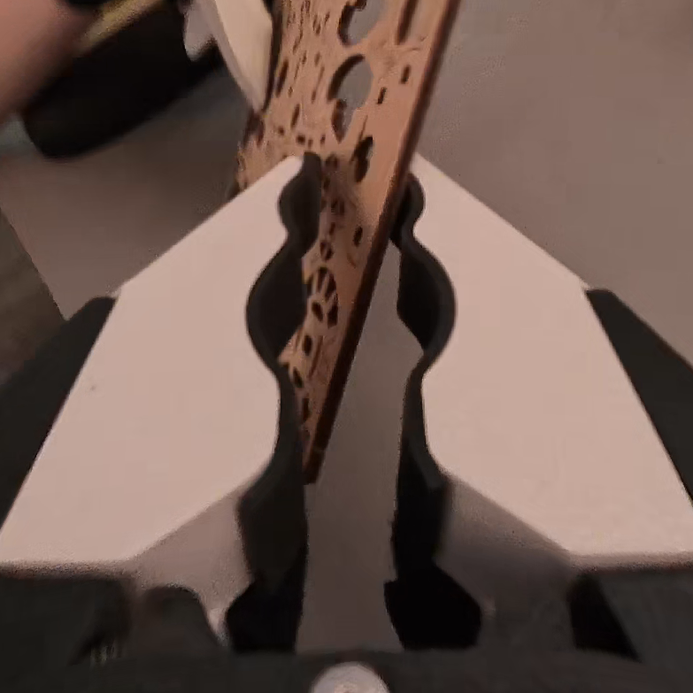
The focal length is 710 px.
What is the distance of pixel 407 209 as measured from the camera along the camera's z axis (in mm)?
119

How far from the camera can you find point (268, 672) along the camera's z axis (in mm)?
58

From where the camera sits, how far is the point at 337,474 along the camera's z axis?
0.20m

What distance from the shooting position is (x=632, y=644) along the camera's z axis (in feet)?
0.20

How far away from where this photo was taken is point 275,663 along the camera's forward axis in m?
0.06

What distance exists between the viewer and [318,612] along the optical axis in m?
0.18

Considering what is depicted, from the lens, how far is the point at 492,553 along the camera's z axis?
0.07 metres

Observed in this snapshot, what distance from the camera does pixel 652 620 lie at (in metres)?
0.06

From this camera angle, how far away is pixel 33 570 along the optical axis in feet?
0.23
